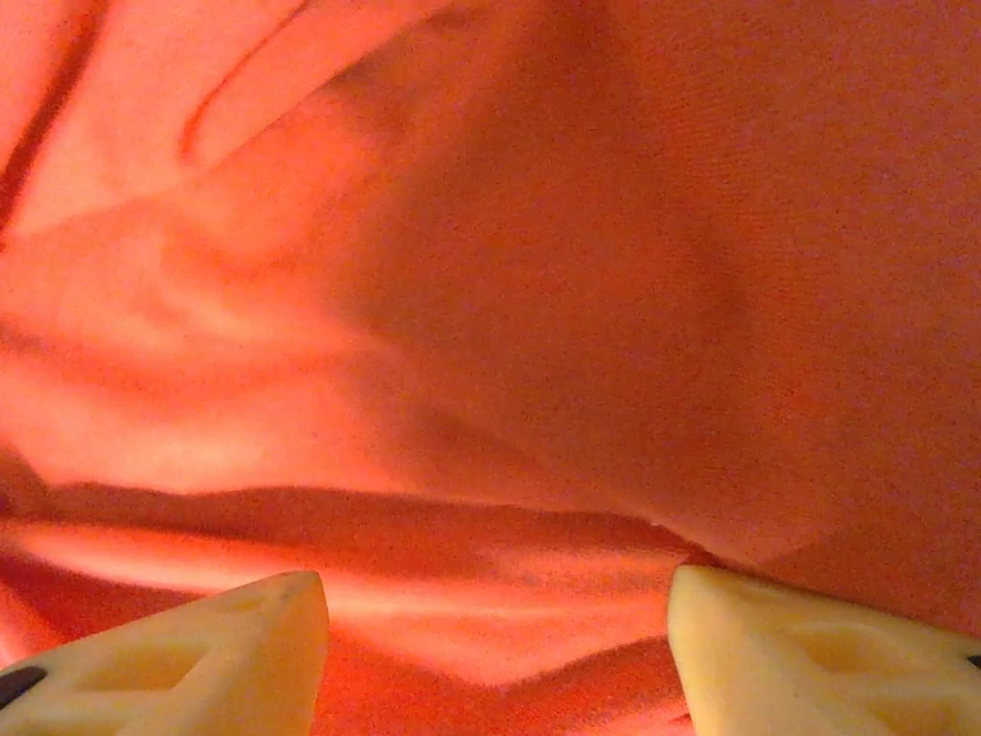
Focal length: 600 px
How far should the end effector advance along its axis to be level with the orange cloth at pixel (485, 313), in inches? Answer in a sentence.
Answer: The fingertips would draw level with the orange cloth at pixel (485, 313) after a forward move of 0.9 in.
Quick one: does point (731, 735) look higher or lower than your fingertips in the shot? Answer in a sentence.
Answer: In the shot, point (731, 735) appears lower than the fingertips.
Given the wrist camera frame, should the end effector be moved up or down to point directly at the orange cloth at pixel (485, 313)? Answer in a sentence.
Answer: To point right at the orange cloth at pixel (485, 313), the image-frame shift for the gripper is up.
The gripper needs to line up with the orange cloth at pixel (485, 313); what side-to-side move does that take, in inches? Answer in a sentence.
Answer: Compared with the fingertips, the orange cloth at pixel (485, 313) sits off to the side by 0.1 in to the left.
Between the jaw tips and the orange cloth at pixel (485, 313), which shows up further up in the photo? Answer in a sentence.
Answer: The orange cloth at pixel (485, 313) is further up in the photo.
